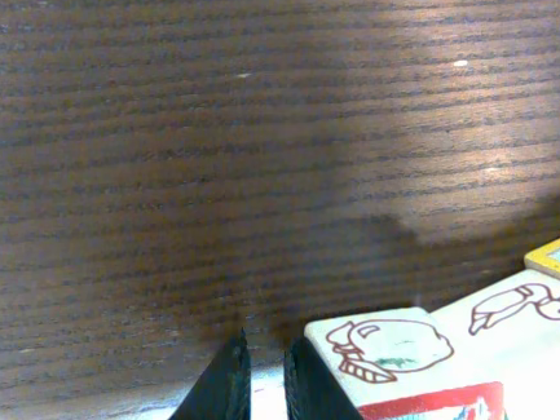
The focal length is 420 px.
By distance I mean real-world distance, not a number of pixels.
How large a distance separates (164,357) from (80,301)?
0.88 inches

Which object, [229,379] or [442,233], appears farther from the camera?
[442,233]

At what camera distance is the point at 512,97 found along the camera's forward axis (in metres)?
0.102

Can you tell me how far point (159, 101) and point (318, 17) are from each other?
38mm

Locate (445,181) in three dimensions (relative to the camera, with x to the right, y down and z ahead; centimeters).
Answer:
(4.0, -0.7, 10.2)

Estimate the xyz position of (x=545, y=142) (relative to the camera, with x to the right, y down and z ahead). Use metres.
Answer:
(0.066, -0.017, 0.106)

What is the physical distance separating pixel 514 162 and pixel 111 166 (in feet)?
0.311

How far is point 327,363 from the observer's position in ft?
0.272

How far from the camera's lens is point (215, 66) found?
86 millimetres

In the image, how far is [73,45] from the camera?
80mm

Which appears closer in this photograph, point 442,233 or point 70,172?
point 70,172

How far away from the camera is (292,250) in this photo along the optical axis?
0.317ft

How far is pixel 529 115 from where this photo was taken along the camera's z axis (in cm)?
10.4

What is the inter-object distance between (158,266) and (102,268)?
0.038 ft

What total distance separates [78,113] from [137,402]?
65mm

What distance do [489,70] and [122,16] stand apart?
83mm

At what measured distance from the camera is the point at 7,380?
0.088 meters

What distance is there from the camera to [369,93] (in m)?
0.094

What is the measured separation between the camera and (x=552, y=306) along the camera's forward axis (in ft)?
0.302

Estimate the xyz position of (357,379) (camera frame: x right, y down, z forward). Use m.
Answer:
(0.014, 0.031, 0.078)

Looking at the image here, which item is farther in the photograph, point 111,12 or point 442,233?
point 442,233
